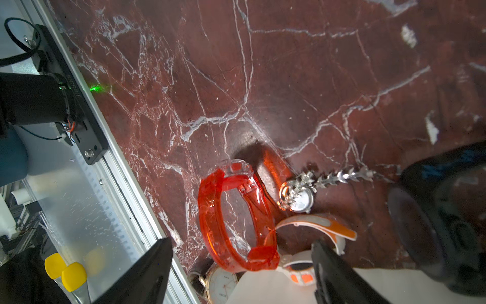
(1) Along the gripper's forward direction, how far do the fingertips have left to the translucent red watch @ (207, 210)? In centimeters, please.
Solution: About 2.1 centimetres along the axis.
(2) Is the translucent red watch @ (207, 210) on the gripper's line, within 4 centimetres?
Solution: yes
